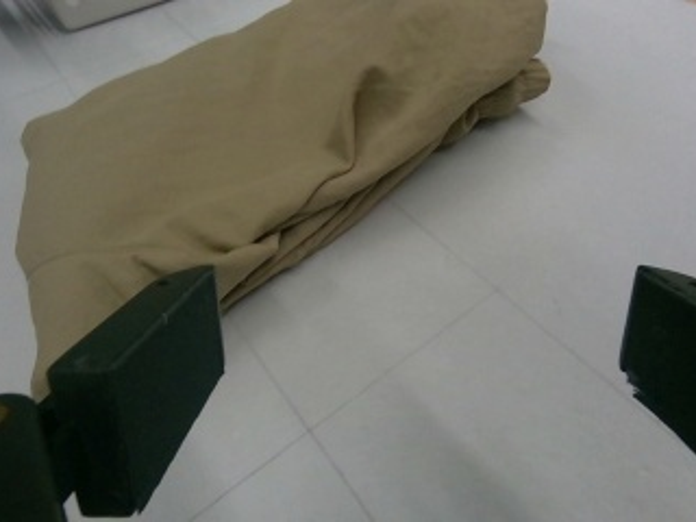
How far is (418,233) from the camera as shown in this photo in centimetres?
21.7

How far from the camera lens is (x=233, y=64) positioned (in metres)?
0.255

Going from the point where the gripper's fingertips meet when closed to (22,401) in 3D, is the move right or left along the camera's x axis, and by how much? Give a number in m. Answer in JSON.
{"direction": "left", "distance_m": 0.059}

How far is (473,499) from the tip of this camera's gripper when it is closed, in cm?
7.6

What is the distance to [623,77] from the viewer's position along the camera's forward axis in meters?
0.281

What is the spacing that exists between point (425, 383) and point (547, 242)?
0.088m

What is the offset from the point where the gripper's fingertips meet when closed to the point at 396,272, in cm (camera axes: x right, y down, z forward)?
(0.6, -0.3, 9.3)

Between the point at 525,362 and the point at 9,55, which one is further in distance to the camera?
the point at 9,55

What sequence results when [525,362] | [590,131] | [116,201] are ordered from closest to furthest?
[525,362] < [116,201] < [590,131]

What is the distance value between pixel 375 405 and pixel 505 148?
0.516 ft

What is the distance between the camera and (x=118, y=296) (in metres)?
0.161

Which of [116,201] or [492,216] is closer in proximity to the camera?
[116,201]

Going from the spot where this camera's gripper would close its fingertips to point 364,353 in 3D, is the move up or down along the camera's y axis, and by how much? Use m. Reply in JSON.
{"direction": "down", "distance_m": 0.027}

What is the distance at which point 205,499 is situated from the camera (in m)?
0.154

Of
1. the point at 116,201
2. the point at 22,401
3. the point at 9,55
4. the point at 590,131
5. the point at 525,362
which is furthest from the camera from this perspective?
the point at 9,55

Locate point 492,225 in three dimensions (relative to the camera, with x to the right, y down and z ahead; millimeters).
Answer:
(68, -17, 216)

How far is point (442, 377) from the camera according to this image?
6.71 inches

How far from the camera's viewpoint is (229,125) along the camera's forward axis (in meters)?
0.231

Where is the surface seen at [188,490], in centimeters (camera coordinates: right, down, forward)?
(-5.2, 7.5, 15.6)

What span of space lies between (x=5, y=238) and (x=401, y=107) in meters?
0.202

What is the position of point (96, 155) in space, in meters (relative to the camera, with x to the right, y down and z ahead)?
(-0.108, -0.046, 0.210)

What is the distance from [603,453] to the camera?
0.147 metres

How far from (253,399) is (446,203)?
0.414 ft

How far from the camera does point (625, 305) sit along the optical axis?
0.592ft

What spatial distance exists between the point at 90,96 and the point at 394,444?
0.717ft

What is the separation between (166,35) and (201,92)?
0.527 feet
